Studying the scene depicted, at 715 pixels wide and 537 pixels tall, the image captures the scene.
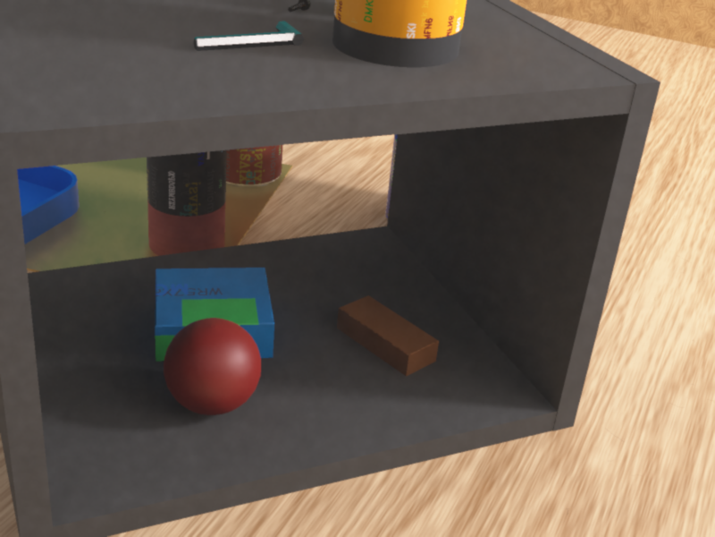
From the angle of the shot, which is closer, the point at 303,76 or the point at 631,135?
the point at 303,76

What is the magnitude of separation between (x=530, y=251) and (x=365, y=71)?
18.8 cm

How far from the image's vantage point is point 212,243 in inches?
29.80

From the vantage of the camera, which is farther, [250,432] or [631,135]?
[250,432]

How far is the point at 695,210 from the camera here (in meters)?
0.92

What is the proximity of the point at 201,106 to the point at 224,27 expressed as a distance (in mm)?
116

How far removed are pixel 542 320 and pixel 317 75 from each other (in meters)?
0.23

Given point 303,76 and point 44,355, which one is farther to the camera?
point 44,355

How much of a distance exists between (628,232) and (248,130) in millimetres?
530

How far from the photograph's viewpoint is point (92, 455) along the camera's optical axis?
539mm

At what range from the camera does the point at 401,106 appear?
1.478ft

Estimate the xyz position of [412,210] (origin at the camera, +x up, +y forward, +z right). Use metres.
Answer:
(0.045, 0.758, 0.043)

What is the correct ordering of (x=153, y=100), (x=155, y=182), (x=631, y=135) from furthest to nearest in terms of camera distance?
(x=155, y=182), (x=631, y=135), (x=153, y=100)

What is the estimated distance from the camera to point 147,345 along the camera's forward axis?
2.072 ft

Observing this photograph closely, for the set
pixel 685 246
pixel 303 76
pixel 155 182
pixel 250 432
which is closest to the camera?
pixel 303 76

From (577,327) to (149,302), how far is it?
293 millimetres

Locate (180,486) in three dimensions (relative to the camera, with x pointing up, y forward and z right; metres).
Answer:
(-0.117, 0.524, -0.095)

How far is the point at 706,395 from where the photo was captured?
665 millimetres

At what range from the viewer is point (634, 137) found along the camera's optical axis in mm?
518

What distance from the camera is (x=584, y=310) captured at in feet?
1.87

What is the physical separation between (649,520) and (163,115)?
0.35 m

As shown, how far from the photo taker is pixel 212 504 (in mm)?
529

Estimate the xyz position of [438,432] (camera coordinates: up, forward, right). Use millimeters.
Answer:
(-98, 581, 48)
